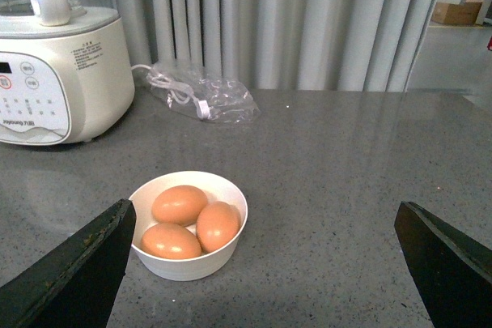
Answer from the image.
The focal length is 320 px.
Taken left-right from the claw, the egg at column 180, row 204 is located 6 cm to the left.
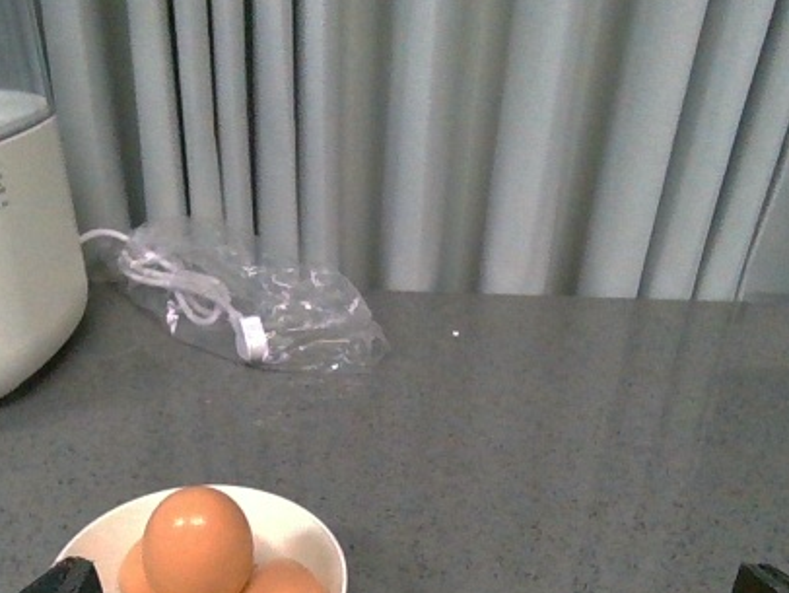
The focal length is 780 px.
Taken left-right from the claw, the egg at column 197, row 535 is located 6 cm to the left.
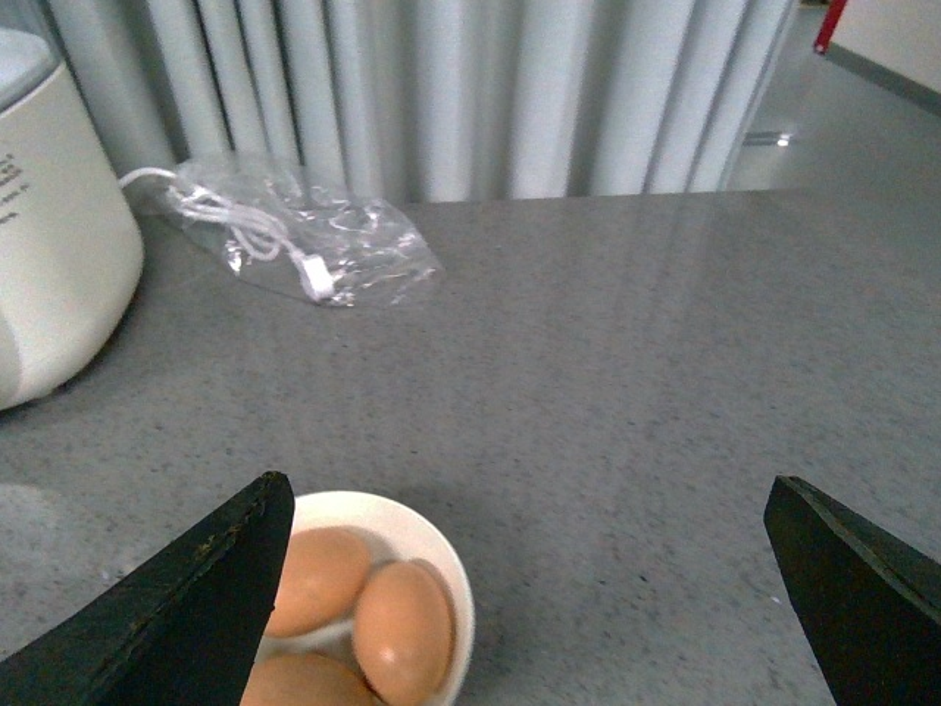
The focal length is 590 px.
Taken left-right from the claw, the bowl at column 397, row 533 is located 4 cm to the left.
